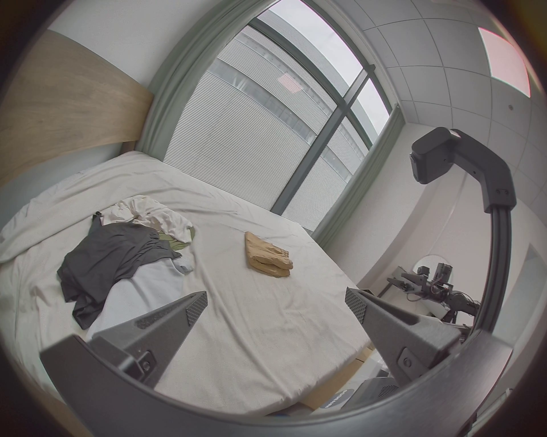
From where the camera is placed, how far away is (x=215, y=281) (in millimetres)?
444

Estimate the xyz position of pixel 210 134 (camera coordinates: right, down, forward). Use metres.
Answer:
(-0.571, -0.776, 1.180)

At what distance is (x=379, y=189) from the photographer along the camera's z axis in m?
1.904

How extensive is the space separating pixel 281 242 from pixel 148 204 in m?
0.832

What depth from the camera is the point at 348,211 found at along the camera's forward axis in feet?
6.812

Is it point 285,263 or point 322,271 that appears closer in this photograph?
point 285,263

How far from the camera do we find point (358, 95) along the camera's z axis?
138.7cm

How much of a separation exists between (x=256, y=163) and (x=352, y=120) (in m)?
1.447

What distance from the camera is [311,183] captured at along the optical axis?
1.788 meters

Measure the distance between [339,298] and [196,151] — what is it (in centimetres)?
161.5

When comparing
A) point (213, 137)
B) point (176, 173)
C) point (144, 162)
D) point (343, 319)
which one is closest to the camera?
point (343, 319)

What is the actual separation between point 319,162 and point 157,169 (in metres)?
1.662

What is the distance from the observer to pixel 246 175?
59.40 inches

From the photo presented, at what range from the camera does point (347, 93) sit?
4.617ft

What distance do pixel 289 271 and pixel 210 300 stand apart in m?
0.439

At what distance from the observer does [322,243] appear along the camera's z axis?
2184 mm

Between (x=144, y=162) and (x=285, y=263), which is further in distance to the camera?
(x=144, y=162)

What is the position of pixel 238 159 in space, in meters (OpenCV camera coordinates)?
(-0.343, -0.597, 1.395)

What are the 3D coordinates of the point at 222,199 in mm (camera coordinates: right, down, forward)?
(-397, -152, 1132)

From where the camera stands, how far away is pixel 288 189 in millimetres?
1745

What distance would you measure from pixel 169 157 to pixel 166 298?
51.68 inches

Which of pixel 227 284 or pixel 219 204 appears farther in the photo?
pixel 219 204

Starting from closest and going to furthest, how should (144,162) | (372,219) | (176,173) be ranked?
(144,162), (176,173), (372,219)
